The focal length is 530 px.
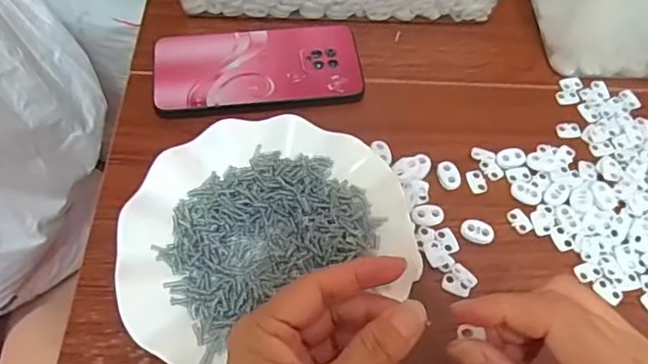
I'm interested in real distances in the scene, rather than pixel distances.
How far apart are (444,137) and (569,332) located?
9.12 inches

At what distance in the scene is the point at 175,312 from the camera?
32.2 centimetres

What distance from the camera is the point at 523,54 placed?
0.461 meters

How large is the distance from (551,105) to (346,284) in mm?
274

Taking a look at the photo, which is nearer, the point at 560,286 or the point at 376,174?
the point at 560,286

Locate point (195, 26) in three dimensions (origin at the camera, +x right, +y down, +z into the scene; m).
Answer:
(-0.112, -0.136, 0.464)

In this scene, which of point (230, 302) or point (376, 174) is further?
point (376, 174)

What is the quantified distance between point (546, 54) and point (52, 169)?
576 millimetres

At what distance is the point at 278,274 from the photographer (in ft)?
1.120

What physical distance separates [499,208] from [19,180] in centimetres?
54.2

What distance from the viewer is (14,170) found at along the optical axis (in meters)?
0.617

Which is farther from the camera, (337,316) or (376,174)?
(376,174)

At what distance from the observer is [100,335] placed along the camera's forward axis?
34.0cm

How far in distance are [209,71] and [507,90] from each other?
0.806 ft

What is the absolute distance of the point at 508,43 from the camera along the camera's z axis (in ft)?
1.532

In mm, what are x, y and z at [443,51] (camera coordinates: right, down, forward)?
(104, -114, 464)

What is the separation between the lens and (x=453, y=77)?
1.485 ft

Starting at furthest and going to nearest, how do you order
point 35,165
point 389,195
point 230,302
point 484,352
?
1. point 35,165
2. point 389,195
3. point 230,302
4. point 484,352

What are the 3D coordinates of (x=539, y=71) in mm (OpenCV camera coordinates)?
(184, -94, 453)

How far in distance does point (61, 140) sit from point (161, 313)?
0.446 metres

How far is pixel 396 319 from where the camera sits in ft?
0.794

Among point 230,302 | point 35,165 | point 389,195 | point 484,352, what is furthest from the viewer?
point 35,165

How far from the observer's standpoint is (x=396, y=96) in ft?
1.449
